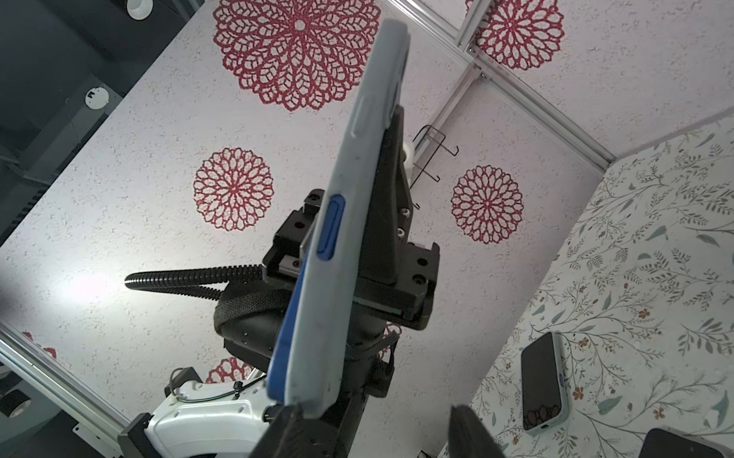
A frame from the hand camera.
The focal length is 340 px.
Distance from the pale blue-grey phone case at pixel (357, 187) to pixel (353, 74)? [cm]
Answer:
74.0
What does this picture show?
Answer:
It shows a black robotic gripper holding a pale phone-like object beside a leaf-patterned surface with another phone on it.
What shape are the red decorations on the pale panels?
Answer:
They are round, with lacy petal-like patterns.
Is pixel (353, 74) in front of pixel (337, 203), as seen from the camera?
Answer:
No.
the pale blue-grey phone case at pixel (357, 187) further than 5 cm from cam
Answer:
Yes.
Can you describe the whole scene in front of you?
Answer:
A pale phone-like object with blue parts is held upright in a black robotic gripper in the middle of the view, with a white arm section and black ridged cable tubing behind it. Behind that are pale speckled panels in a metal frame, decorated with red lacy round patterns. On the right, another phone with a dark screen lies on a white surface printed with leaves and small flowers, and the whole view is tilted.
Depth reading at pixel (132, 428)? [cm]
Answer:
39.2
